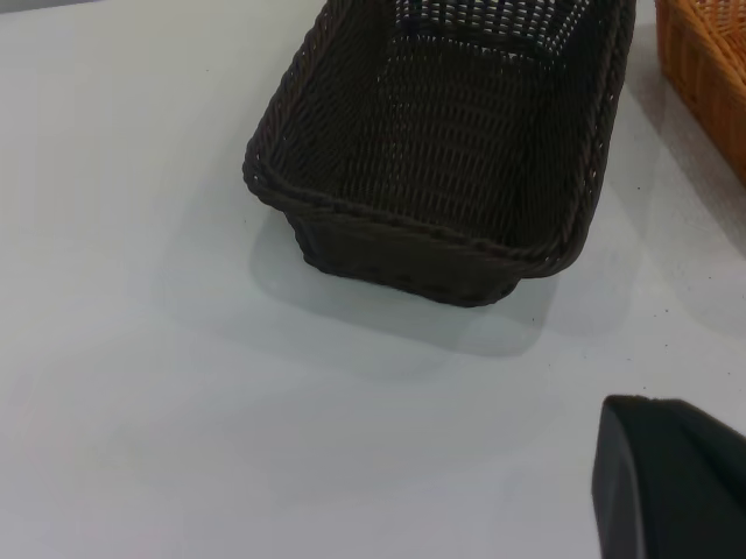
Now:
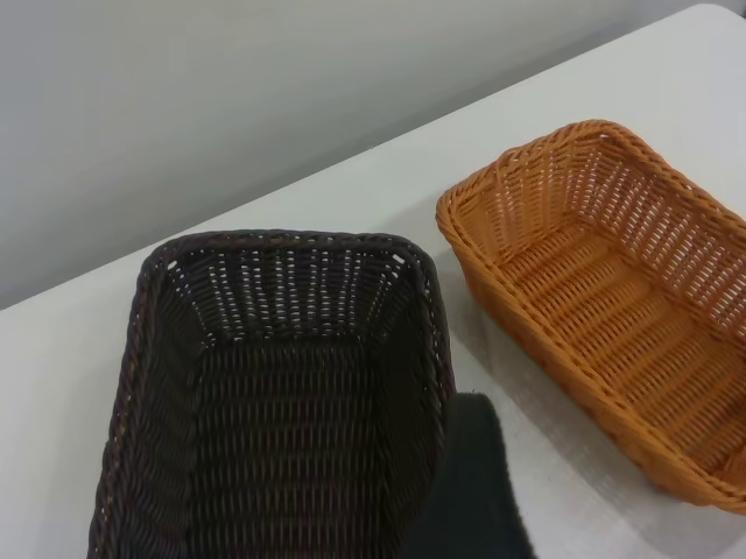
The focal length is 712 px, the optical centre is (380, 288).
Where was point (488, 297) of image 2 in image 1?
[678, 40]
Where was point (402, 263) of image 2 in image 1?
out of view
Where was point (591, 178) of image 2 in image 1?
out of view
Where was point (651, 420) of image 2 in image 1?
out of view
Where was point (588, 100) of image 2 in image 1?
out of view
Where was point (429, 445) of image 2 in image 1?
[583, 107]
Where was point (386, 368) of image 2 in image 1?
[557, 83]
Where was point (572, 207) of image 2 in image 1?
out of view
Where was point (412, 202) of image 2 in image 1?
out of view
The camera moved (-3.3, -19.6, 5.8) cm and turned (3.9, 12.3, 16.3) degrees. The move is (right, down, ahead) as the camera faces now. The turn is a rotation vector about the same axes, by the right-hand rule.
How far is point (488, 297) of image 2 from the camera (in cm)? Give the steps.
Same point in image 1: (678, 40)
Lens distortion: small
Corrected for the turn = (678, 40) rotated by (-3.9, -12.3, -16.3) degrees = (441, 57)
Parallax in y = 57 - 297 = -240 px
Pixels from centre = 57 - 288 = -231 px
Depth = (focal length · move down - pixels from centre · move ahead) / parallax = (712 · (-19.6) - (-231) · 5.8) / (-240) = (-13955.2 - (-1339.8)) / (-240) = -12615.4 / (-240) = 52.6 cm
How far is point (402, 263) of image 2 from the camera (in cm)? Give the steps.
Same point in image 1: out of view, so can't triangulate
Depth ≈ 50.0 cm
